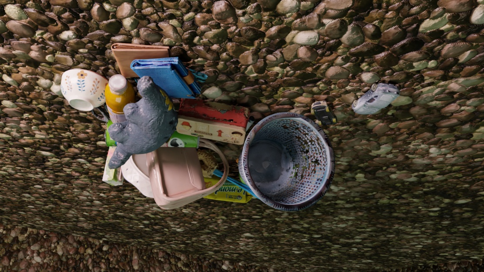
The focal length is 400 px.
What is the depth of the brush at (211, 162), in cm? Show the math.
Edge pixels: (201, 149), (256, 197)
Actual span across the line of sight ≈ 21.9 cm
Span in pixels = √((256 − 201)² + (197 − 149)²) = 73 px
Depth = focal length × actual span / span in pixels = 400 × 21.9 / 73 = 120.0 cm
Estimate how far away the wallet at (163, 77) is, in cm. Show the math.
Edge pixels: (133, 60), (194, 98)
Actual span across the line of sight ≈ 14.9 cm
Span in pixels = √((194 − 133)² + (98 − 60)²) = 72 px
Depth = focal length × actual span / span in pixels = 400 × 14.9 / 72 = 82.8 cm
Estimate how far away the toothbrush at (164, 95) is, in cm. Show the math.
Edge pixels: (140, 77), (175, 111)
Actual span across the line of sight ≈ 11.5 cm
Span in pixels = √((175 − 140)² + (111 − 77)²) = 49 px
Depth = focal length × actual span / span in pixels = 400 × 11.5 / 49 = 93.9 cm
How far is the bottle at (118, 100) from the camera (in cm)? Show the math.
Edge pixels: (116, 74), (123, 121)
Actual span across the line of sight ≈ 10.9 cm
Span in pixels = √((123 − 116)² + (121 − 74)²) = 48 px
Depth = focal length × actual span / span in pixels = 400 × 10.9 / 48 = 90.8 cm
